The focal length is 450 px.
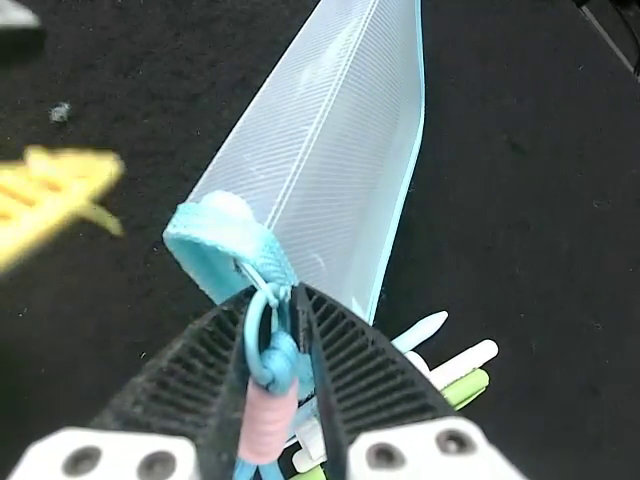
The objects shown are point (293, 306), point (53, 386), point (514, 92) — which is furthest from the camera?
point (514, 92)

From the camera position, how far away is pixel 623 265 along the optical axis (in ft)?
1.070

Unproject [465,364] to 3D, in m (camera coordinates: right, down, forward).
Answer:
(0.092, 0.077, 0.274)

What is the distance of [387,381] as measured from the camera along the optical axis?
0.304 ft

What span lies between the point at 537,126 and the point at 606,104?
68 mm

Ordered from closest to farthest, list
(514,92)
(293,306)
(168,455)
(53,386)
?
(168,455), (293,306), (53,386), (514,92)

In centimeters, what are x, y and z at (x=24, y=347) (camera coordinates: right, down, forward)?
(-15.1, 5.8, 23.7)

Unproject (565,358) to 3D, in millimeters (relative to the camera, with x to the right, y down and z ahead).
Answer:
(168, 81, 303)

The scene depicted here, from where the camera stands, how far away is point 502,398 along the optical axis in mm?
289

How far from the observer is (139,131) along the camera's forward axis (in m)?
0.272

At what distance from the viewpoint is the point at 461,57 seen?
332mm

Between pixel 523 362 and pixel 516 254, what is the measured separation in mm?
71

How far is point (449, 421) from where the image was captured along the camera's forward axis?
0.260ft

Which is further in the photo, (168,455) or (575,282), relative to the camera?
(575,282)

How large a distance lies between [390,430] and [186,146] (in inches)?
9.24

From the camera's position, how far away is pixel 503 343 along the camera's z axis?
29.7 cm

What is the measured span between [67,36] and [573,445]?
40.8cm

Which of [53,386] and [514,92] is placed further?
[514,92]

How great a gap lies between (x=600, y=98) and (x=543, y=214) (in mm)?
114

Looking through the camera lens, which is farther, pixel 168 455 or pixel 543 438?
pixel 543 438

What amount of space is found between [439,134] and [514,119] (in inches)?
2.45

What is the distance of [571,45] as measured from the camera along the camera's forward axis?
1.166 ft

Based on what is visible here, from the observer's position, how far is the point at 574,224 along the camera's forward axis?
324 millimetres
